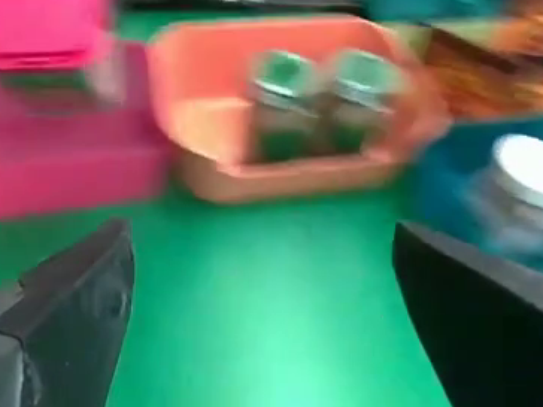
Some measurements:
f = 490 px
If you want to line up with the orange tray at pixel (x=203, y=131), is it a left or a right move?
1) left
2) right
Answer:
1) left
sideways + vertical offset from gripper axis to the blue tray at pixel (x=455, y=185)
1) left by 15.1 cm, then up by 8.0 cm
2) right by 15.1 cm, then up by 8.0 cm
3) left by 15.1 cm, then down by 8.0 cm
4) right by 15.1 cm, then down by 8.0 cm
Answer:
4) right by 15.1 cm, then down by 8.0 cm
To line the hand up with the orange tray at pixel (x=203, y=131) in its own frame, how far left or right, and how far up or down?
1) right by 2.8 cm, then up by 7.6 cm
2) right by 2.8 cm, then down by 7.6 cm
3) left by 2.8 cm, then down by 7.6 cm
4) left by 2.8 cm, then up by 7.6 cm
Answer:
3) left by 2.8 cm, then down by 7.6 cm
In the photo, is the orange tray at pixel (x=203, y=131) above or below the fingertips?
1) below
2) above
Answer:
2) above
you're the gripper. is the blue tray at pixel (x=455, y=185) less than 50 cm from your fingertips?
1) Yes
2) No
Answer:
1) Yes
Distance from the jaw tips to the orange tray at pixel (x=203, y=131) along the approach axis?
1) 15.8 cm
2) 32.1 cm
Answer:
2) 32.1 cm
